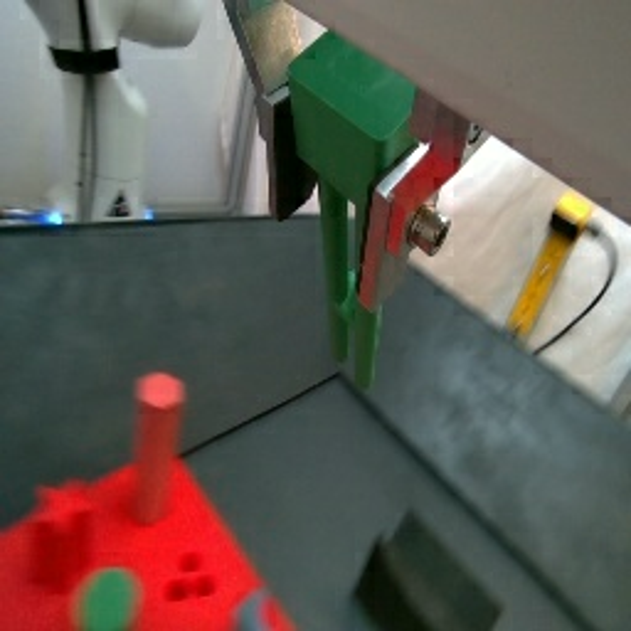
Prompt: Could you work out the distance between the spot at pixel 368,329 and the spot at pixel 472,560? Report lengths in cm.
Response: 41.2 centimeters

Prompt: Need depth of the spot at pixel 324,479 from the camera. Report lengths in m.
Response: 0.501 meters

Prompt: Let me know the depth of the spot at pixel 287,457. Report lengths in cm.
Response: 50.8 centimeters

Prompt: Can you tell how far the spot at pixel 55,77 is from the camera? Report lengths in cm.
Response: 77.5 centimeters

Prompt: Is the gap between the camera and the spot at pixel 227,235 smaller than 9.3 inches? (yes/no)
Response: no

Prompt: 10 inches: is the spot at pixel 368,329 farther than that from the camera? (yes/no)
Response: no

